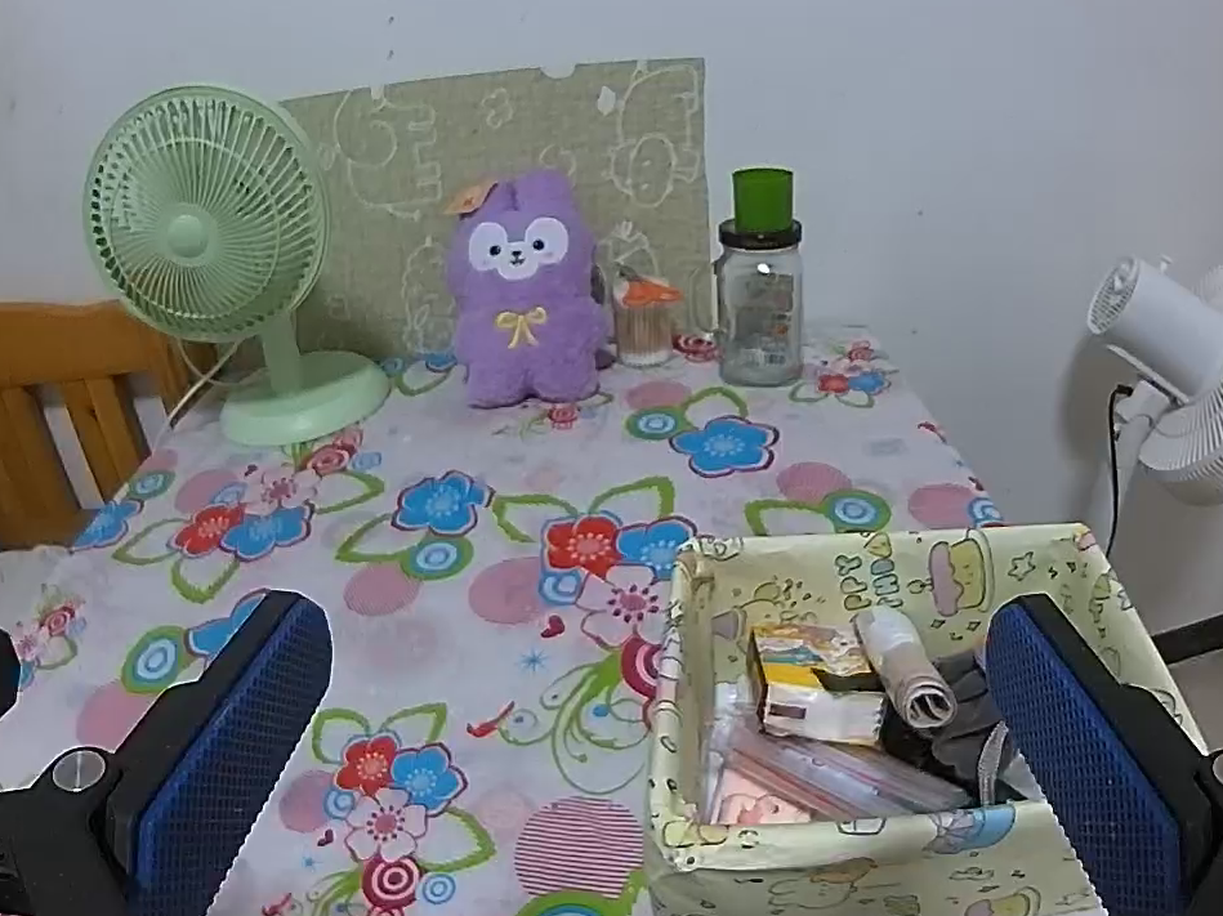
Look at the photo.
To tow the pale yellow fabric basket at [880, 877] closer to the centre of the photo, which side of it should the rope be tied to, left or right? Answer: Left
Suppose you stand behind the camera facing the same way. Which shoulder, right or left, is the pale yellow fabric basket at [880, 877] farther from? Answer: Left
